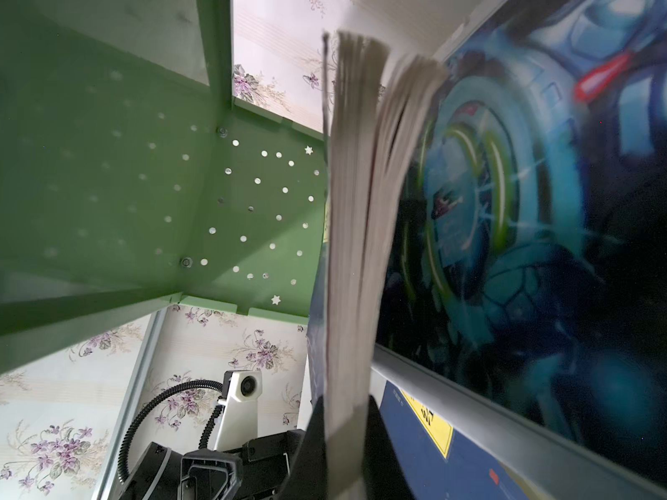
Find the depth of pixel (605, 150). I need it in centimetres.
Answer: It's roughly 7.7 cm from the lens.
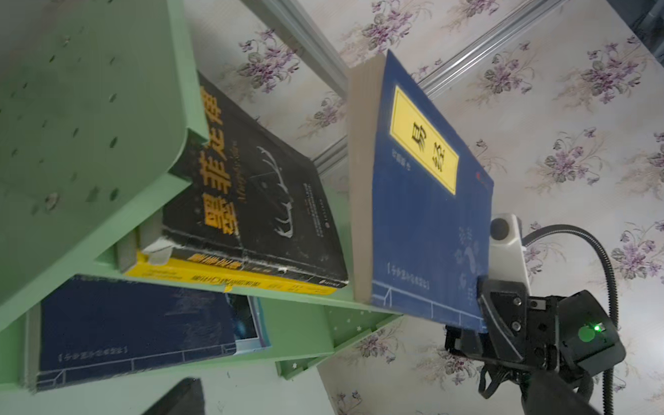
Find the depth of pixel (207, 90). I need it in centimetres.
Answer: It's roughly 27.8 cm from the lens.
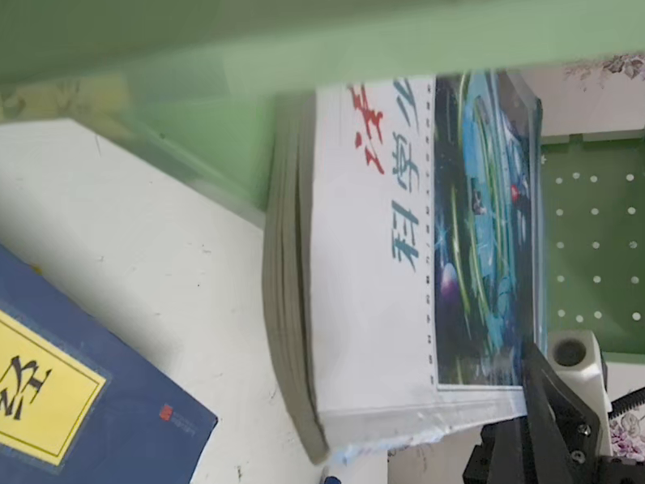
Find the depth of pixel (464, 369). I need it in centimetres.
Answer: It's roughly 22.4 cm from the lens.
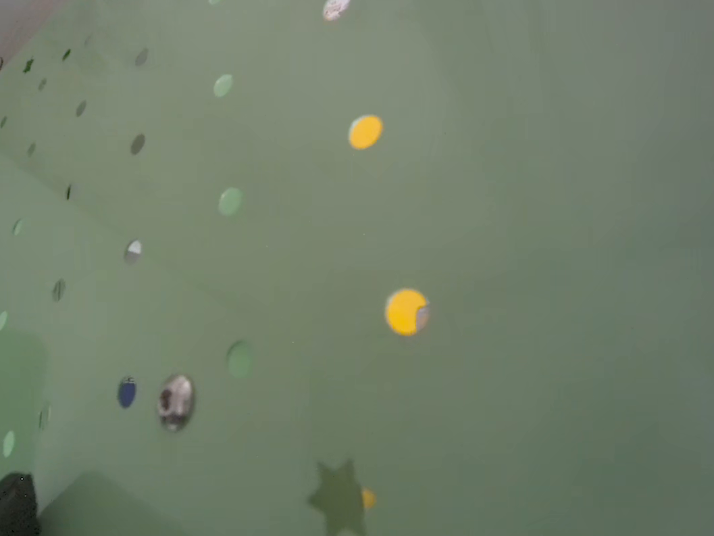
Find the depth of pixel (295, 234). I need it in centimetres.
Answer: It's roughly 7.8 cm from the lens.
